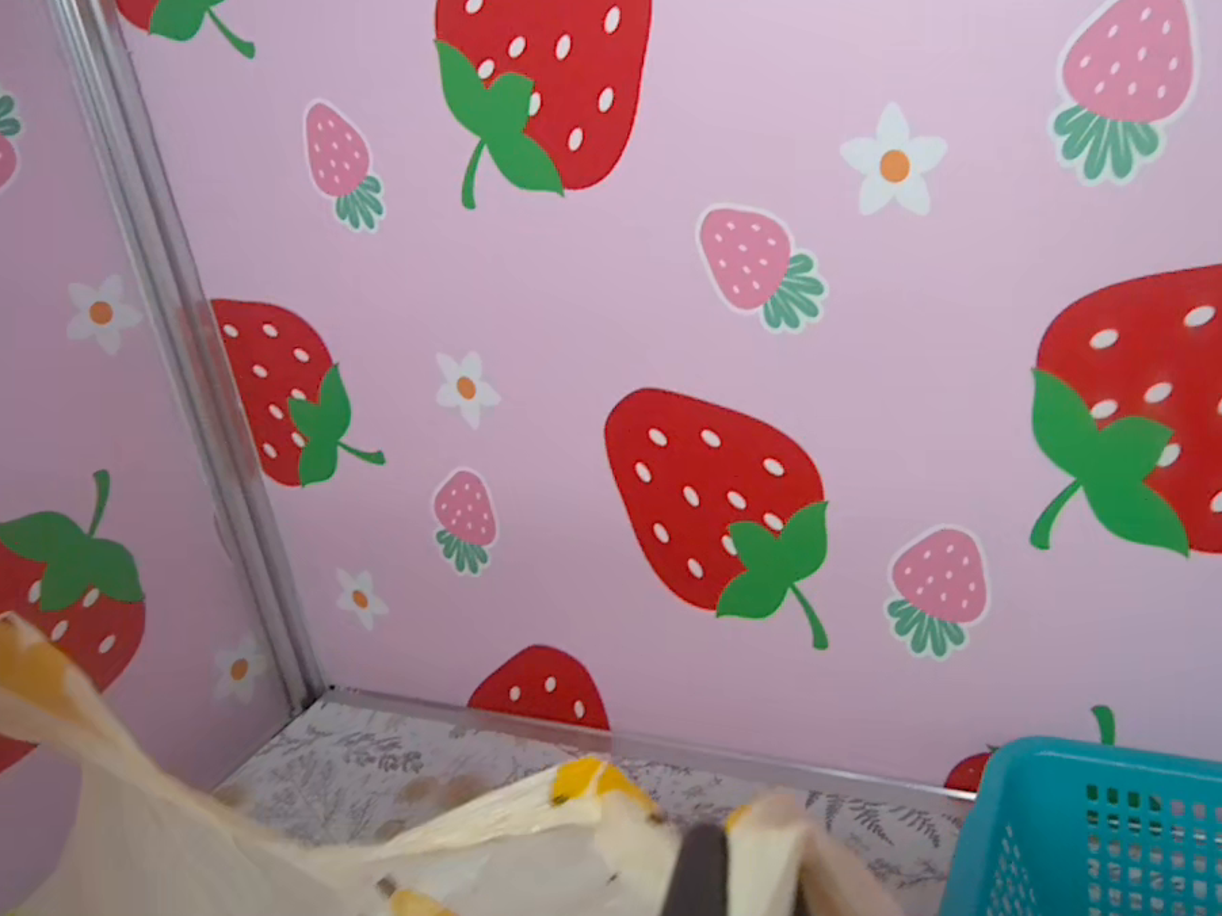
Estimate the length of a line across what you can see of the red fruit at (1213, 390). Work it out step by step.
Physical size ≈ 16.2 cm
Edges: (1210, 551), (1216, 265)
Size in the image = √((1216 − 1210)² + (551 − 265)²) = 286 px
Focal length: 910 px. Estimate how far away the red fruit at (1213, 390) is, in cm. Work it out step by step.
Depth = focal length × physical size / size in the image = 910 × 16.2 / 286 = 51.5 cm
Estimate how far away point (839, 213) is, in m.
0.58
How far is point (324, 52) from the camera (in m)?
0.69
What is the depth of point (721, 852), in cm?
8.6
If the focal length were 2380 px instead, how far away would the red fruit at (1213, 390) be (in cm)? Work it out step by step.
Depth = focal length × physical size / size in the image = 2380 × 16.2 / 286 = 134.8 cm
